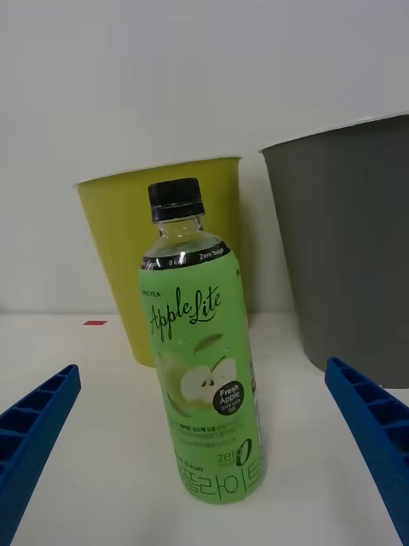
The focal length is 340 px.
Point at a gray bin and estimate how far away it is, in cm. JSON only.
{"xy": [350, 256], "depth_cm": 27.4}
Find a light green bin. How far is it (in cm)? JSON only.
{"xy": [116, 247], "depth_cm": 35.7}
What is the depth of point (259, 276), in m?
0.51
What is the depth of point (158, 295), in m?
0.18
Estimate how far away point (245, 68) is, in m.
0.42
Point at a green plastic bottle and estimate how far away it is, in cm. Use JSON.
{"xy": [203, 357], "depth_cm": 18.6}
